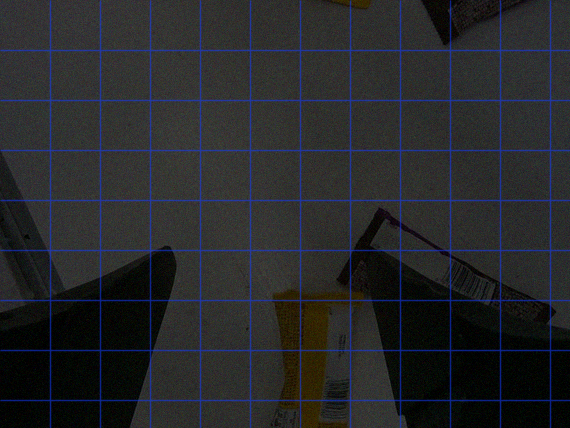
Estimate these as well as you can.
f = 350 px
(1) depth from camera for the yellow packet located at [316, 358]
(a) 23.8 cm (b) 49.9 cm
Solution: (a) 23.8 cm
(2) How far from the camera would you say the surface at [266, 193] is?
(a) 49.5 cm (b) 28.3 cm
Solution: (b) 28.3 cm
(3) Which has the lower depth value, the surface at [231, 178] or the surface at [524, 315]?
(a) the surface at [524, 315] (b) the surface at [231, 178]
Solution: (a) the surface at [524, 315]
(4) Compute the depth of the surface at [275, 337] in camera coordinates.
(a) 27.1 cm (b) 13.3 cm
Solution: (a) 27.1 cm
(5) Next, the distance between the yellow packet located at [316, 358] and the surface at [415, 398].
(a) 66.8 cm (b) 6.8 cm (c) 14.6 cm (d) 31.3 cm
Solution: (c) 14.6 cm
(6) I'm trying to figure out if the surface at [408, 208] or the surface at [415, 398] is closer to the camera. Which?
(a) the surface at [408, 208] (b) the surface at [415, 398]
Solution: (b) the surface at [415, 398]
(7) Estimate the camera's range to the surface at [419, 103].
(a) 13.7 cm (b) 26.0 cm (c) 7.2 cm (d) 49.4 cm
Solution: (b) 26.0 cm
